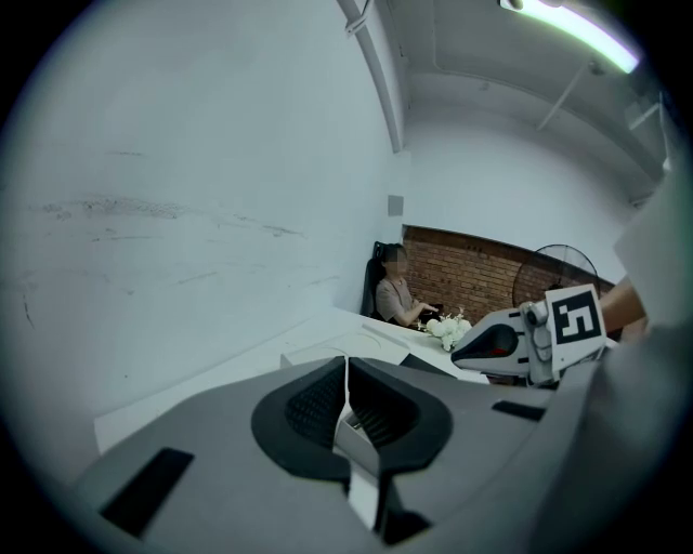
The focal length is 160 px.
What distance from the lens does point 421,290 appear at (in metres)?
1.758

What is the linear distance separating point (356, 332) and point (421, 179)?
1.775 metres

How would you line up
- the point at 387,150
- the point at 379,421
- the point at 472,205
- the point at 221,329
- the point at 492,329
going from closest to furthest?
the point at 379,421 → the point at 492,329 → the point at 221,329 → the point at 387,150 → the point at 472,205

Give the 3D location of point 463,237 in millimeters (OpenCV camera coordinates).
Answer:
(1294, -435, 1542)

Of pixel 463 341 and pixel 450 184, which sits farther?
pixel 450 184

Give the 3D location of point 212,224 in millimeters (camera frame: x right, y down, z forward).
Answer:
(-228, -91, 229)

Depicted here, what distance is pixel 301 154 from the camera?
37.4 cm

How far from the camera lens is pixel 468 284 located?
5.122 ft

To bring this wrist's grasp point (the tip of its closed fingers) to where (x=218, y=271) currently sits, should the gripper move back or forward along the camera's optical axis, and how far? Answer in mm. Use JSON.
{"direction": "forward", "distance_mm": 147}

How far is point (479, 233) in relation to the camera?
1.338 metres

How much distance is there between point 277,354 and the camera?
1.186 feet

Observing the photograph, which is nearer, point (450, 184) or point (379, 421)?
point (379, 421)

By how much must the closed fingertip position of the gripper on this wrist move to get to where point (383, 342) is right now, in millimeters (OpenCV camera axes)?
(83, 103, 260)

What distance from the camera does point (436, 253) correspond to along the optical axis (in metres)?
1.669

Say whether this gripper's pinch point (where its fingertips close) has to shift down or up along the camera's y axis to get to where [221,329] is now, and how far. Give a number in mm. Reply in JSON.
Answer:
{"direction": "down", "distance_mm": 53}

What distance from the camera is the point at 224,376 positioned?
24.9 cm

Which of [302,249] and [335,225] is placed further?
[335,225]

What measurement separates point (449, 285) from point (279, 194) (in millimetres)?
1861

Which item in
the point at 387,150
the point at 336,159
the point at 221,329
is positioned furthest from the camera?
the point at 387,150

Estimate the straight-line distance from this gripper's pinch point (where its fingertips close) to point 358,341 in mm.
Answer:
267

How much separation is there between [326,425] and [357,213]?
2.910 feet

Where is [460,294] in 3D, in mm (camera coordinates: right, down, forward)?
(1278, 198, 1600)

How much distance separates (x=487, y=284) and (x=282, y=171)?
209.3 centimetres

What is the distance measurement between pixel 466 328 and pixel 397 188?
1448mm

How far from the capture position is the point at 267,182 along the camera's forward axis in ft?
1.023

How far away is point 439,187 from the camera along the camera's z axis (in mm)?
1430

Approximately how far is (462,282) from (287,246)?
1.865 m
